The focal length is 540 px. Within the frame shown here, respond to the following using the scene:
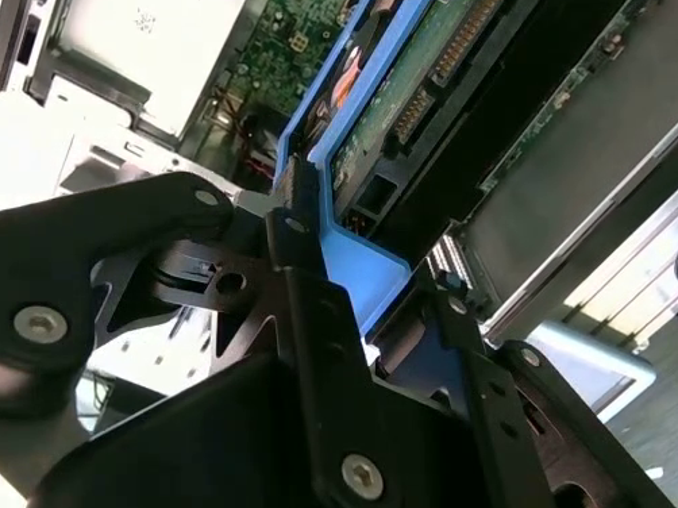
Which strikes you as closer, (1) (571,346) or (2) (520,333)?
(2) (520,333)

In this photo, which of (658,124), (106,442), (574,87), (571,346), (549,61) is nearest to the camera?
(106,442)

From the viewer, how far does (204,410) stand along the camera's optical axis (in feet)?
0.230

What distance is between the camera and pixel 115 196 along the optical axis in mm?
94

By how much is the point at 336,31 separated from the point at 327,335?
367 millimetres

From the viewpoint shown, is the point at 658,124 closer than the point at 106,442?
No

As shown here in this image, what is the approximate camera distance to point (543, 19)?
118 mm

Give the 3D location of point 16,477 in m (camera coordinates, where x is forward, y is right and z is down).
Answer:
(0.059, -0.037, 0.026)

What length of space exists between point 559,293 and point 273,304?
0.298 m

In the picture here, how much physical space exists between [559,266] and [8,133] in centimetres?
45.6

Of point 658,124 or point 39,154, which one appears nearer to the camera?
point 658,124

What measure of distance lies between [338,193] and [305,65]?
0.300 metres

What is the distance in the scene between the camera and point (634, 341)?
0.601 m

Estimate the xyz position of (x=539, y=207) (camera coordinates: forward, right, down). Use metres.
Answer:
(0.395, 0.145, -0.034)

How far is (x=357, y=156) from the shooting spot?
5.77 inches

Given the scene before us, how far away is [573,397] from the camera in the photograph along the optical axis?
113 mm

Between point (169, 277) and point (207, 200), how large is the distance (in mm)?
17

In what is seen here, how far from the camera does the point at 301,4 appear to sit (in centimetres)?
39.4

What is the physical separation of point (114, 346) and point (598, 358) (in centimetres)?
52.2

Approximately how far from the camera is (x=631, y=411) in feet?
6.226

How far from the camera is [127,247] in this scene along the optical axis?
87 millimetres

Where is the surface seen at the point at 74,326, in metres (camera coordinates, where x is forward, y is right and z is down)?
(0.068, -0.035, 0.009)

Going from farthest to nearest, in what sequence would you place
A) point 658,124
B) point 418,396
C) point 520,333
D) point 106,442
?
point 520,333 → point 658,124 → point 418,396 → point 106,442
